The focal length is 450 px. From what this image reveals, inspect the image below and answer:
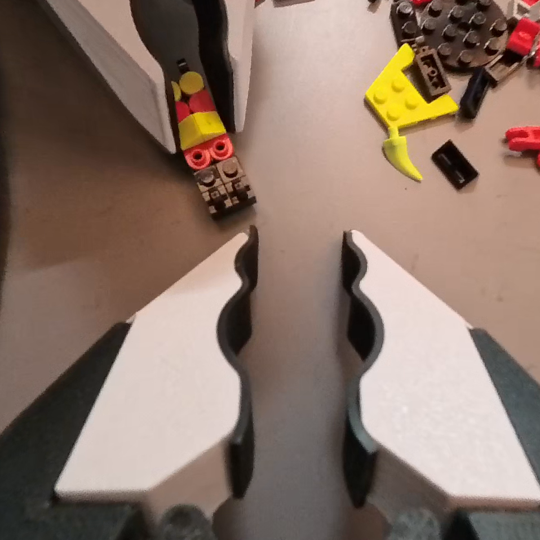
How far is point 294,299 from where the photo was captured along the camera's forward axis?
15.4cm

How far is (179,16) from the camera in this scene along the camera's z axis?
0.573 ft

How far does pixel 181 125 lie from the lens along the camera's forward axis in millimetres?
153

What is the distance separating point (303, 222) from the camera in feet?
0.518

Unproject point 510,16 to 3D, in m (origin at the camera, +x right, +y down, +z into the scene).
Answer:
(0.088, -0.092, 0.158)

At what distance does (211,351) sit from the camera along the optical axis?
0.087 m

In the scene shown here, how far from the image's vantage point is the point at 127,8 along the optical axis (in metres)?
0.123

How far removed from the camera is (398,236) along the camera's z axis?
0.507ft

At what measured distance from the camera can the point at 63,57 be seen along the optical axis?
0.575 ft

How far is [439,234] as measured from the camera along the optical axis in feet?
0.503
